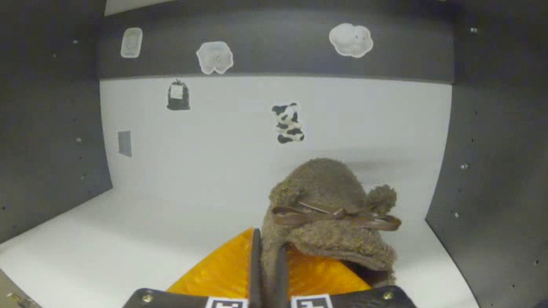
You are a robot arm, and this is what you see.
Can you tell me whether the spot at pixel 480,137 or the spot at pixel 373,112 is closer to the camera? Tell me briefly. Closer: the spot at pixel 480,137
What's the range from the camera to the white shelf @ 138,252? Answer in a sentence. It's roughly 23.8 cm from the lens.
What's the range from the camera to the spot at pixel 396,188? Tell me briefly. 30.0 cm or so.
